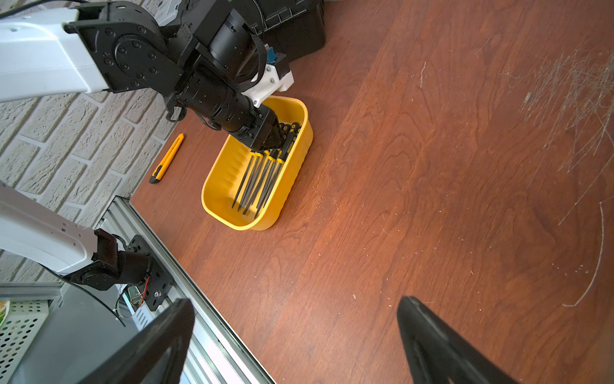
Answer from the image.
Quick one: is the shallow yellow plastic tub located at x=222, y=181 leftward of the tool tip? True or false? true
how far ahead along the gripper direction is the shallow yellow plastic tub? About 0.350m along the axis.
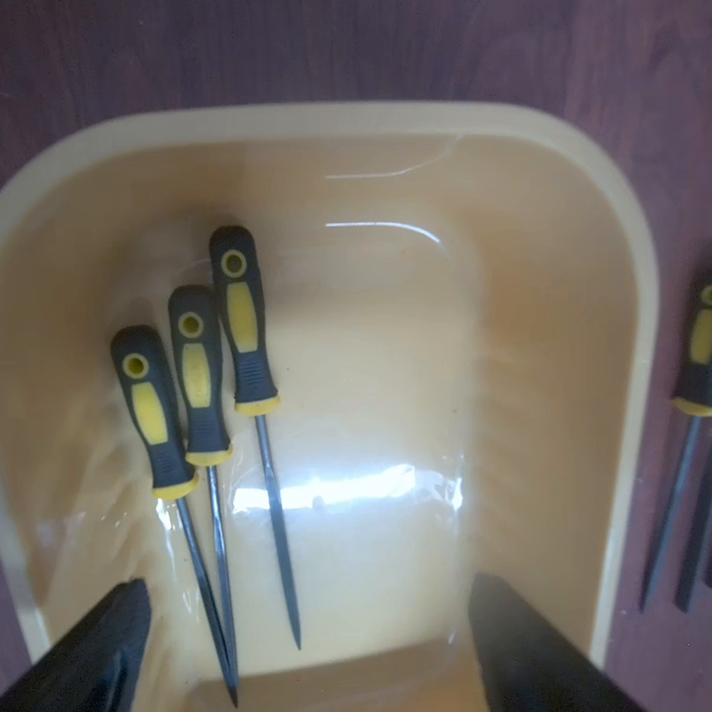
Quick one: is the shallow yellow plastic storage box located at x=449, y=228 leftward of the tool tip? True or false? false
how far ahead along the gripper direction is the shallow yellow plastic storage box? About 0.094m along the axis.
